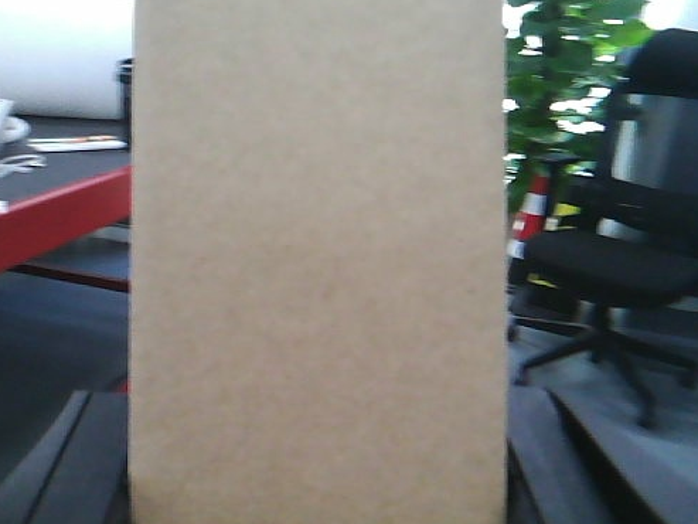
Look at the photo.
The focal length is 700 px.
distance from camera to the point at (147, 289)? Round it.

Its depth is about 9 cm.

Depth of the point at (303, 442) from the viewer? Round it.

The camera is 9 cm from the point at (303, 442).

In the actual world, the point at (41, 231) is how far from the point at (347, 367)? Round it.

About 124 cm, straight-line.

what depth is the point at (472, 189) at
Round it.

It's about 9 cm away.

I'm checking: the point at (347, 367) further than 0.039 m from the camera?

yes

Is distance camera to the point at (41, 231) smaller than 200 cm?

yes

